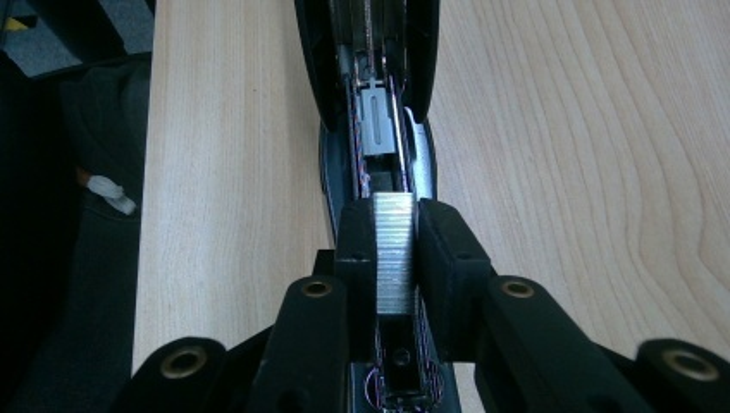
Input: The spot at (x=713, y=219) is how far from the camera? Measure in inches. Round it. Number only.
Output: 7
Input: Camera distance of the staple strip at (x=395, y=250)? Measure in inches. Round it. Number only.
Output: 4
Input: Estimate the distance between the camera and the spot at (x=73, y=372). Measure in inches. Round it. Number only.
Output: 9
